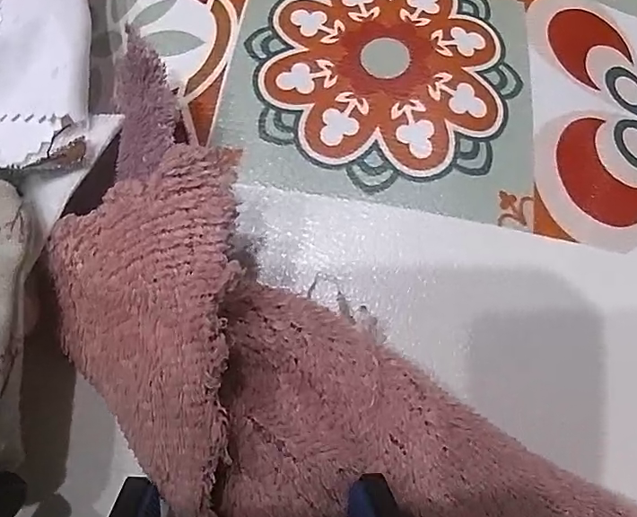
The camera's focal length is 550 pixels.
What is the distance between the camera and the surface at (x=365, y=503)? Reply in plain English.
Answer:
It's 100 millimetres away.
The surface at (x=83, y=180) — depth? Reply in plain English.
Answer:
I'd estimate 136 millimetres.
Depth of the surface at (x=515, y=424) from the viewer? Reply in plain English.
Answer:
It's about 128 millimetres away.
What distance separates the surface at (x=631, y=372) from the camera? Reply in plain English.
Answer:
I'd say 131 millimetres.
